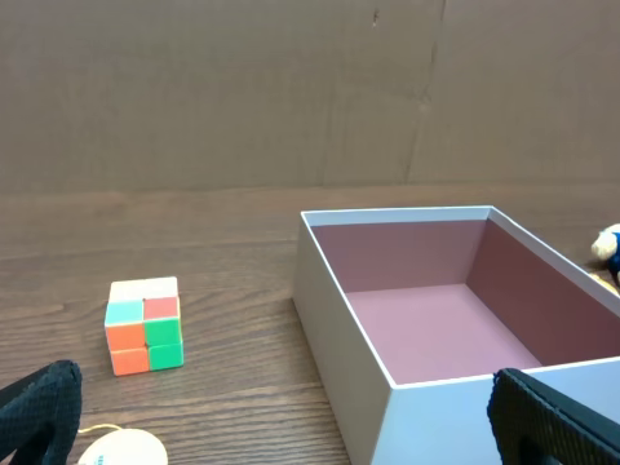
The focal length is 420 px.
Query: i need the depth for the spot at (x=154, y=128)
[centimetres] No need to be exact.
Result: 54
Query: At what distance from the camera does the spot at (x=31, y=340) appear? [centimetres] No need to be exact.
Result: 32
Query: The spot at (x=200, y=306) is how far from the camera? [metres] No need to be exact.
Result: 0.38
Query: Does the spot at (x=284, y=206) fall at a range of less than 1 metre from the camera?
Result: Yes.
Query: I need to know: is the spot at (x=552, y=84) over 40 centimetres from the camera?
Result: Yes.
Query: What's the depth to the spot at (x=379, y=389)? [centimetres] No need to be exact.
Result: 22
